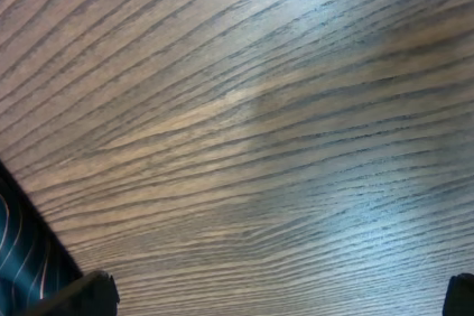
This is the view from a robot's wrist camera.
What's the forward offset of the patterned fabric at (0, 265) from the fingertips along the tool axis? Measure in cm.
11.7 centimetres
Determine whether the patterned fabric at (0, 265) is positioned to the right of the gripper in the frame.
no
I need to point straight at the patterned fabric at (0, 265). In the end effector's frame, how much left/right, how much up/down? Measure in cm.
18.8 centimetres to the left, 9.4 centimetres down
